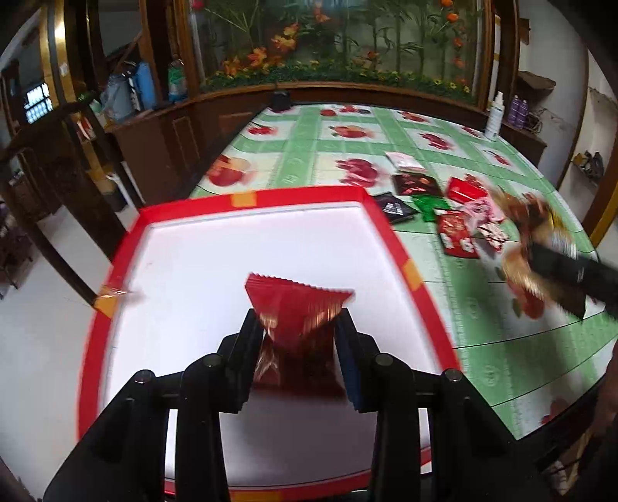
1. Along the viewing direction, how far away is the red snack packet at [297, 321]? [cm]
approximately 10.1 centimeters
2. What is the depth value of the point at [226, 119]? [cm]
approximately 122.8 centimeters
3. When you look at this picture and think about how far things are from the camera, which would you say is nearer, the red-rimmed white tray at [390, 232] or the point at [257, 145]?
the red-rimmed white tray at [390, 232]
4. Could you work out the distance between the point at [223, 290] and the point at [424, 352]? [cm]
approximately 16.9 centimeters
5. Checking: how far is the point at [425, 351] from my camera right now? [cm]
approximately 15.1 centimeters
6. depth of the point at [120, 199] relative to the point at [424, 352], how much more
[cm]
approximately 141.8 centimeters
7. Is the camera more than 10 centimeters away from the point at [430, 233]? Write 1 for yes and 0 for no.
1
